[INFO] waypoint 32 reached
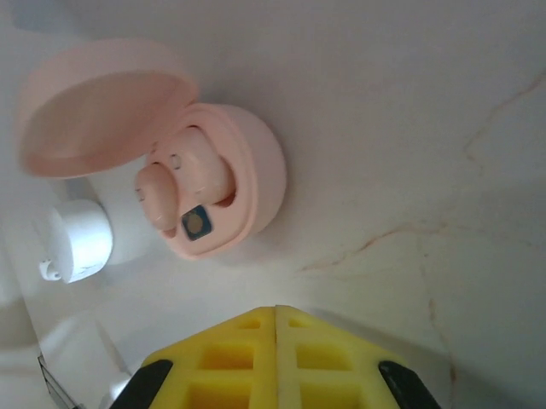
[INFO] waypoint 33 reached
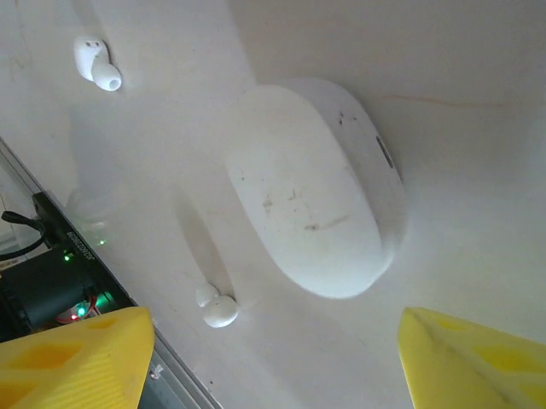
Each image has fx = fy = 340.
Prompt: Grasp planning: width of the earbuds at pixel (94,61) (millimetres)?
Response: 16mm

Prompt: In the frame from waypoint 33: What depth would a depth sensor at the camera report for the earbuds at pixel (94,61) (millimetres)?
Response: 160mm

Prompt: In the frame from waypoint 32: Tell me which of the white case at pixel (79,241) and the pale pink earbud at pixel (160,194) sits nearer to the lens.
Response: the pale pink earbud

